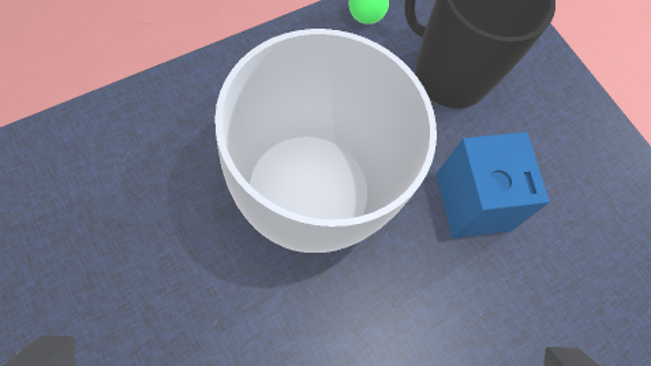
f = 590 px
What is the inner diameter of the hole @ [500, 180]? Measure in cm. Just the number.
1.8

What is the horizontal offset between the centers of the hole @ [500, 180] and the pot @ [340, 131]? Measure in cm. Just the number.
14.8

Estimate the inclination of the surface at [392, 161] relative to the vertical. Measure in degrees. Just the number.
11

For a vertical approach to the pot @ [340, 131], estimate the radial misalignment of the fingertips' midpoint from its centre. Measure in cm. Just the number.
19.1

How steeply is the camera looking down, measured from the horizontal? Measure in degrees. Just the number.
66

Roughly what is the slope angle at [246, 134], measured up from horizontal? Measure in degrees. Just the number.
77

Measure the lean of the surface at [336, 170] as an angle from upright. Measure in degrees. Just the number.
90

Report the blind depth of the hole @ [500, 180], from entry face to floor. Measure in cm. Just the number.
0.4

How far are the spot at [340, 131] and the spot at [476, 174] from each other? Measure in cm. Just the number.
12.9

